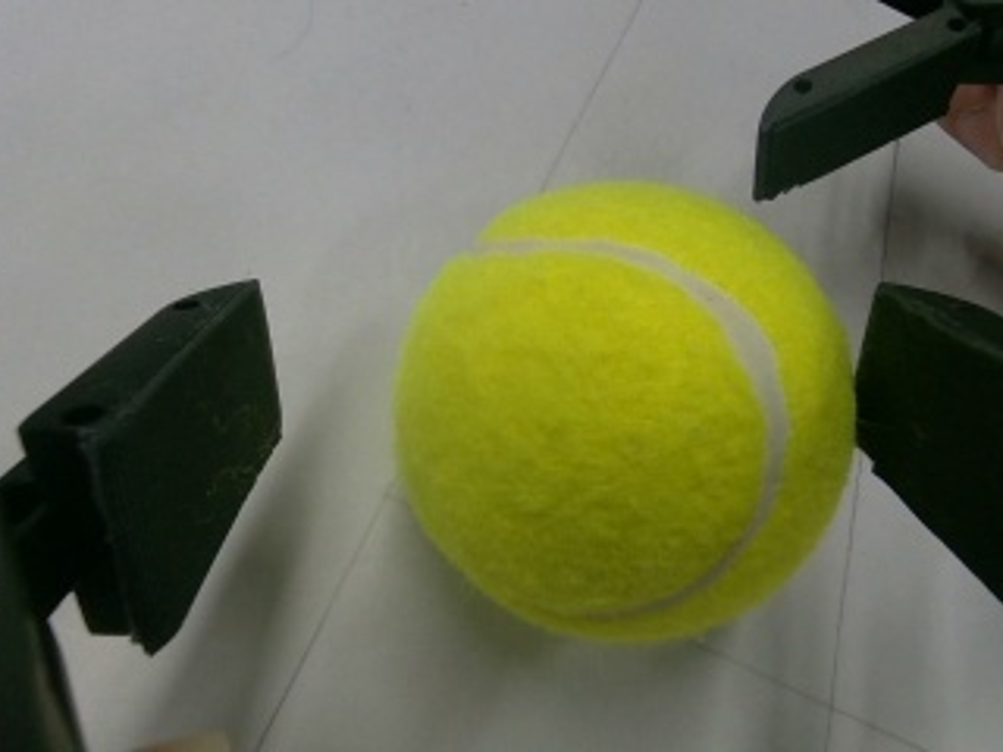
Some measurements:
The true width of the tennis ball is 5.4 cm.
